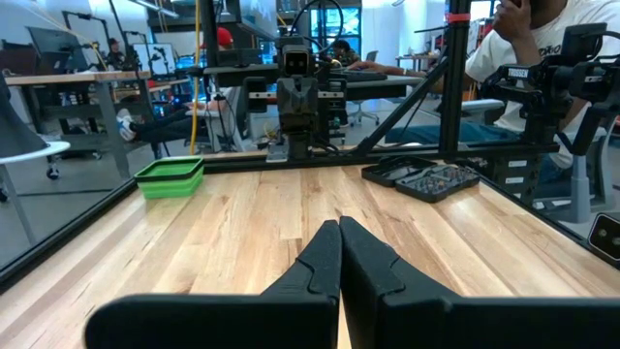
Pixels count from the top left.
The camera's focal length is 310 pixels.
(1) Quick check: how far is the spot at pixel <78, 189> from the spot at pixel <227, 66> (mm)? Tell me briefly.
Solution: Approximately 2320 millimeters.
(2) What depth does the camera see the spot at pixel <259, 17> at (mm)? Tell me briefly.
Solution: Depth: 1332 millimeters.
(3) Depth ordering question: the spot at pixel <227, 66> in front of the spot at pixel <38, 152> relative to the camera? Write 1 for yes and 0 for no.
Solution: 1
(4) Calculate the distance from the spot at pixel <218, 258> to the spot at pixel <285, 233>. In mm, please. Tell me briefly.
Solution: Looks like 107 millimeters.
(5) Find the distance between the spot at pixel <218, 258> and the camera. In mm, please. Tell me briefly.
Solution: 443 millimeters.
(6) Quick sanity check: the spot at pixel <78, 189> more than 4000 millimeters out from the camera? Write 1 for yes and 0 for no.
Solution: 0
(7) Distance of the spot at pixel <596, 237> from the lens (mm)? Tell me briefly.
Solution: Approximately 389 millimeters.
